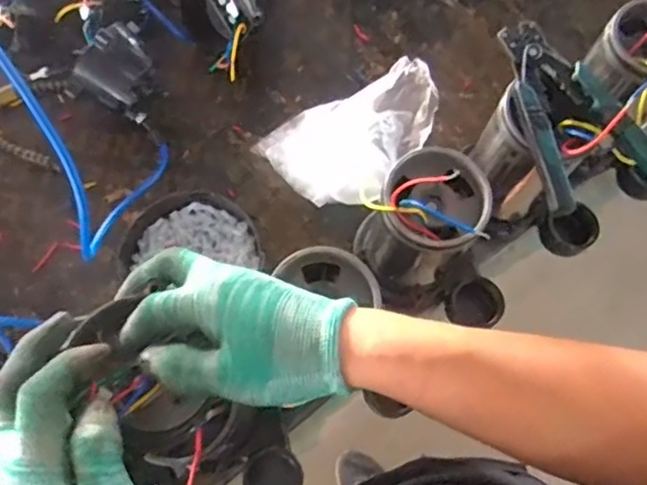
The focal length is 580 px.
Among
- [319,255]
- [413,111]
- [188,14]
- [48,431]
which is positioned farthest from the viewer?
[188,14]

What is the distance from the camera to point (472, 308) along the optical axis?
0.603 m

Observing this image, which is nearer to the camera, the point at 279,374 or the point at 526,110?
the point at 279,374

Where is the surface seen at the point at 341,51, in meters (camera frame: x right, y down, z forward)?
(0.022, -0.239, 0.724)

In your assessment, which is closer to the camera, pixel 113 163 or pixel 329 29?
pixel 113 163

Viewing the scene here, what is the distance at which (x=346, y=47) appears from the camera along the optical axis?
0.726 metres

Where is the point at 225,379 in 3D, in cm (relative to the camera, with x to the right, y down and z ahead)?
(-5.5, 7.7, 32.8)

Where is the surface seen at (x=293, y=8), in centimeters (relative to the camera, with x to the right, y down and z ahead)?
(-3.6, -28.8, 71.4)

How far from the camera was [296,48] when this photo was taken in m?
0.711

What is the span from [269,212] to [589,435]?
40.9cm

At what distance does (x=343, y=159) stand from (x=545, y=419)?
33.5 centimetres

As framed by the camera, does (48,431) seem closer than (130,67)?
Yes

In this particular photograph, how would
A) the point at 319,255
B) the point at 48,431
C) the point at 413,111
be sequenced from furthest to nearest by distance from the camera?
the point at 413,111
the point at 319,255
the point at 48,431

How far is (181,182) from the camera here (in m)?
0.654

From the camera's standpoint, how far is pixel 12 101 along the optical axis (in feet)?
2.277

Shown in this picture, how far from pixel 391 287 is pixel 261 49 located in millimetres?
336

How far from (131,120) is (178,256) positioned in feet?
1.179

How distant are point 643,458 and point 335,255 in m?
0.245

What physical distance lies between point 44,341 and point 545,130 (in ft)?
1.312

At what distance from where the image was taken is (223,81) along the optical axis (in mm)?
694

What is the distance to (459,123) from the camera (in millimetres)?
696

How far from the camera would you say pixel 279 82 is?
0.701 meters

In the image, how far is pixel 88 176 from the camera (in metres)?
0.648
